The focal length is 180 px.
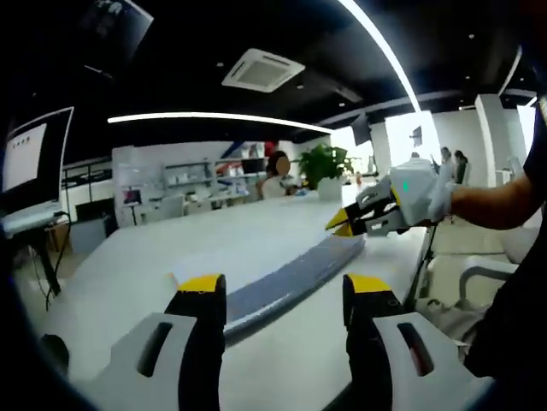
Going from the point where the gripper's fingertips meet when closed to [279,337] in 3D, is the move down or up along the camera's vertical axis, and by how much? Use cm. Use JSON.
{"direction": "down", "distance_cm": 7.5}

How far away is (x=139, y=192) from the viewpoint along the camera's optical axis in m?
2.303

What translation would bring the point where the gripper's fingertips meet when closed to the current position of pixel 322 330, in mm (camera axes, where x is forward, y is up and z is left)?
(8, -70, -40)

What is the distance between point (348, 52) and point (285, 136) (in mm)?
4317

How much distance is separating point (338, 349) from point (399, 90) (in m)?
5.253

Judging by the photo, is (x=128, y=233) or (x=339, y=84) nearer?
(x=128, y=233)

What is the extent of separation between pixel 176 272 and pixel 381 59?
12.628ft

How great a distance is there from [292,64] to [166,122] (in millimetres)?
3474

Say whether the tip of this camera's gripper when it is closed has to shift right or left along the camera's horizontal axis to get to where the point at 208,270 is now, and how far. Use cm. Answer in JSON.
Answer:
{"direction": "left", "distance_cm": 11.3}

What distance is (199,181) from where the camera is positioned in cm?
501.0

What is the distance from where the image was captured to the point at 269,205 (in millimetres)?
1138

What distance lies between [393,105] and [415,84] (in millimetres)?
1237

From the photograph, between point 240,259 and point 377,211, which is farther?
point 240,259

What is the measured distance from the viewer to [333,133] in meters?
5.798

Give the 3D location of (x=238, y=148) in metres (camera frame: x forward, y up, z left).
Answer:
(5.739, 1.726, 1.447)

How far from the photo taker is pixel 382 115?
4.780m

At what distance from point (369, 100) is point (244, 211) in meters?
4.996

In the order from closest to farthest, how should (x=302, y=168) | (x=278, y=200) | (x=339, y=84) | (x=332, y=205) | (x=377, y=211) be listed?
(x=377, y=211) → (x=332, y=205) → (x=302, y=168) → (x=278, y=200) → (x=339, y=84)

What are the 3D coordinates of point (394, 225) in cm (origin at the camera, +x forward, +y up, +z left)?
(20.8, -3.3, -15.0)

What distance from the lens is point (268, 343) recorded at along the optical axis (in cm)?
12.3

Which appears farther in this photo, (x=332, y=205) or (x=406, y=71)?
(x=406, y=71)

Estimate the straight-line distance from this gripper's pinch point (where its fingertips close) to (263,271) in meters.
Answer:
0.130

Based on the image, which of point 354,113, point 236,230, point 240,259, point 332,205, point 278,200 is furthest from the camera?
point 354,113

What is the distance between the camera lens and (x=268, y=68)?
6.717 ft

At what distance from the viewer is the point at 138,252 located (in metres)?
0.375

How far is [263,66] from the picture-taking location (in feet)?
6.479

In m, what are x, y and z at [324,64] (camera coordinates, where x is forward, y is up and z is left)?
(2.463, 2.381, -0.736)
